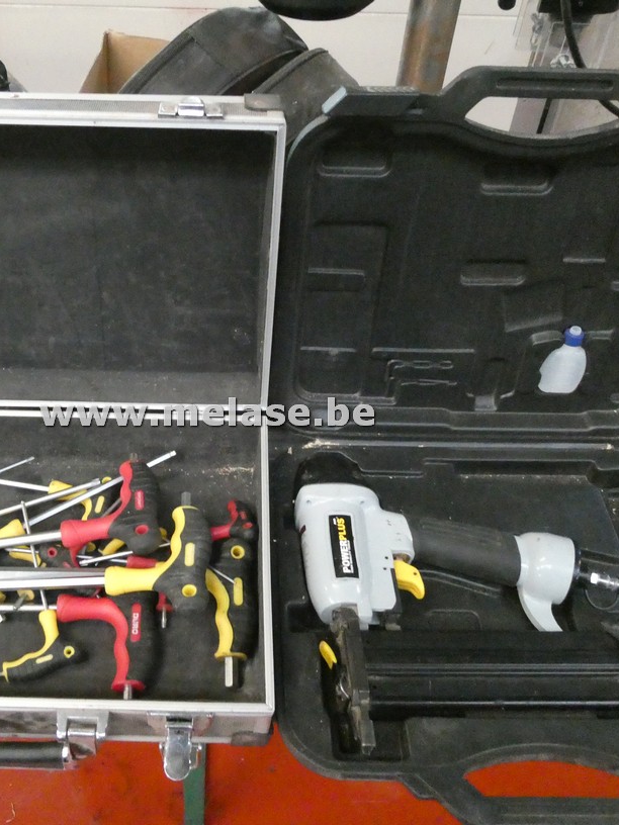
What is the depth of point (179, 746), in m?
0.57
